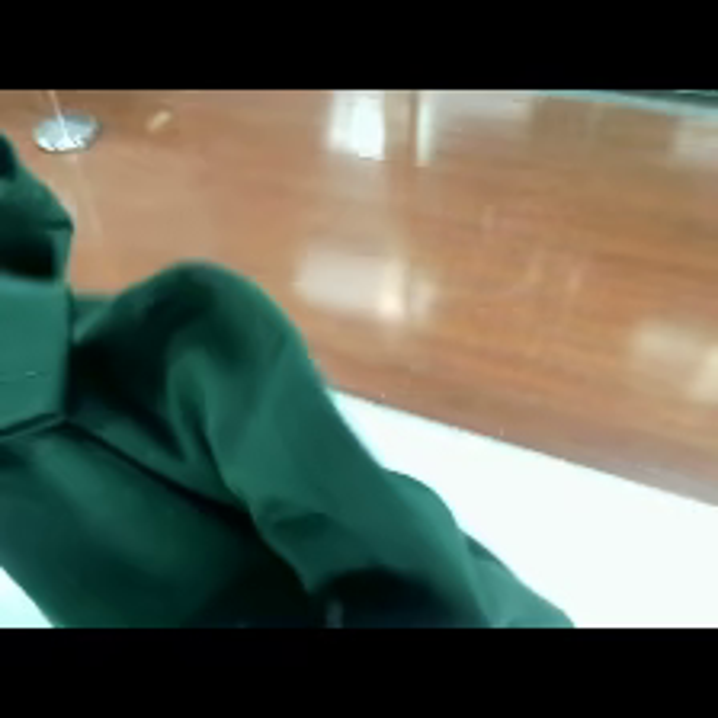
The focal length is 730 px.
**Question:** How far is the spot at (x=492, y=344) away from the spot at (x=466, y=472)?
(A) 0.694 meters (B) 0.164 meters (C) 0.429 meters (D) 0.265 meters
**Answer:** (B) 0.164 meters

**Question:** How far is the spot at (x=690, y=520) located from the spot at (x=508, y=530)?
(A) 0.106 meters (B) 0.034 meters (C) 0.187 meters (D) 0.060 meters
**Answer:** (C) 0.187 meters

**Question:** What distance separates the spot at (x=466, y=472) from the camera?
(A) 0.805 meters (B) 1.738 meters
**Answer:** (A) 0.805 meters

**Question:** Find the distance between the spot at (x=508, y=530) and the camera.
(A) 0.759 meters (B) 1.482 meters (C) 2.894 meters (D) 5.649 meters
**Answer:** (A) 0.759 meters

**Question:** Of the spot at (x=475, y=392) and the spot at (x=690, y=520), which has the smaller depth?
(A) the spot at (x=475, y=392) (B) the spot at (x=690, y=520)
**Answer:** (B) the spot at (x=690, y=520)

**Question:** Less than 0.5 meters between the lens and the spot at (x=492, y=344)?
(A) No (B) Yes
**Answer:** (A) No

